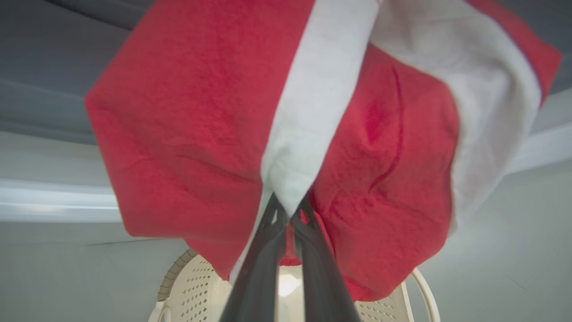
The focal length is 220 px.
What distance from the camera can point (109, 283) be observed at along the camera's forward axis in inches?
12.24

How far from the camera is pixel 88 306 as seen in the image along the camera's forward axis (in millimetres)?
295

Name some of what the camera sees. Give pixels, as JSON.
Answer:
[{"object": "basket", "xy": [188, 286]}, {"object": "clothes", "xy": [188, 112]}]
